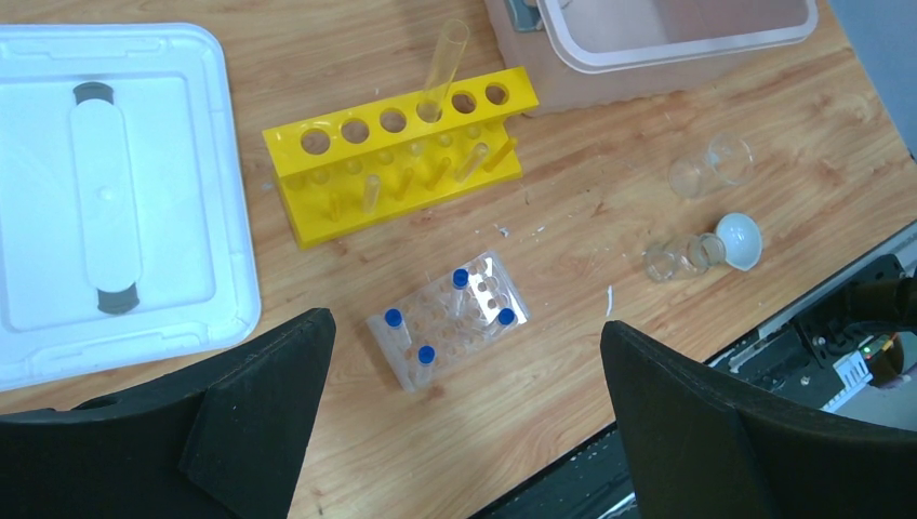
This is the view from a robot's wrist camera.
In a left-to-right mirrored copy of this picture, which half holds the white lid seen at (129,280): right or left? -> right
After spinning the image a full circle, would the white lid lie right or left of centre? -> left
